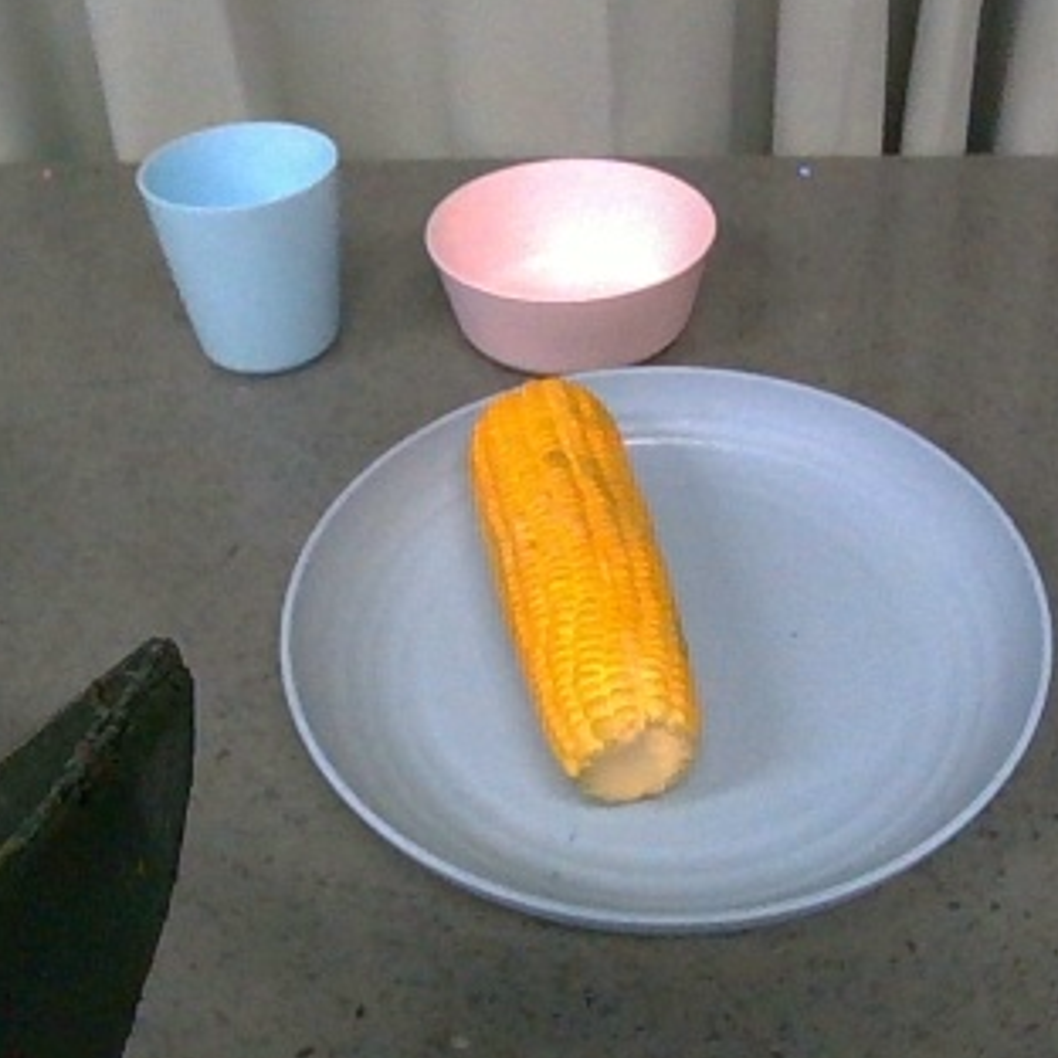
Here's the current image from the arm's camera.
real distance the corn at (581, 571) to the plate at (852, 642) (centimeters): 9.2
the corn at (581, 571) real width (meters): 0.045
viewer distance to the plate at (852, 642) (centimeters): 40.9
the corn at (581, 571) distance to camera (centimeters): 37.3
